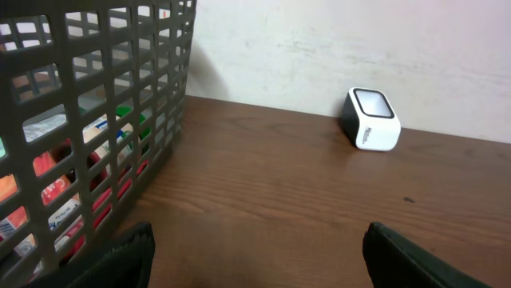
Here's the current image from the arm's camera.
Tell me how far into the scene the scanner sits, measured from the camera. Reply in plain English.
Answer: That's 0.487 m.
Does the scanner fit in 0.09 m of space side to side?
Answer: Nope
